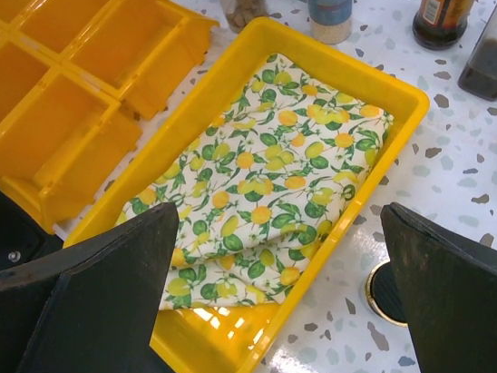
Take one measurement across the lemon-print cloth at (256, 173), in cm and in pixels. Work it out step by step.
Physical size ≈ 32.7 cm
Opposite edges: (167, 308), (318, 81)
Size in the image = √((318 − 167)² + (308 − 81)²) = 273 px
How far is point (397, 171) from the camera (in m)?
0.420
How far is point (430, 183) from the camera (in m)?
0.409
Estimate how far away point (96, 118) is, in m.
0.518
